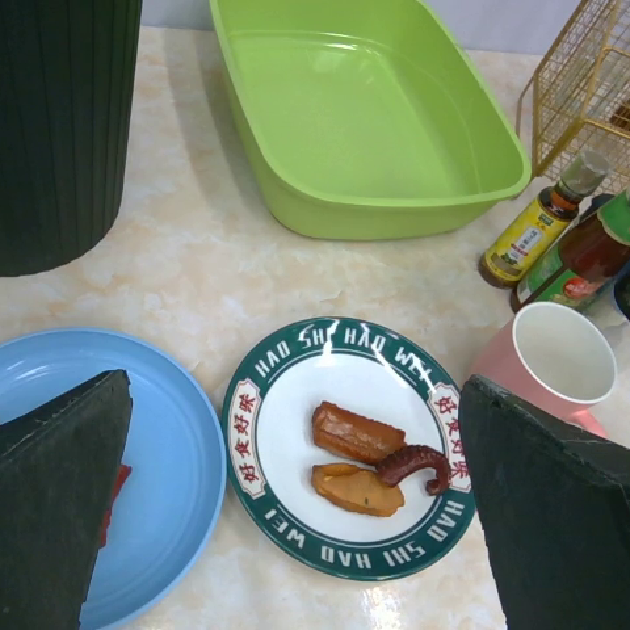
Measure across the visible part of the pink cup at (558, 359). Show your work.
True size ≈ 8.8 cm
Endpoints: (499, 330), (613, 386)
Apparent size = √((613 − 499)² + (386 − 330)²) = 127 px
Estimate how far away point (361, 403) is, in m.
0.45
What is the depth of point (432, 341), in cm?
50.7
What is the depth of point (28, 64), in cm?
29.6
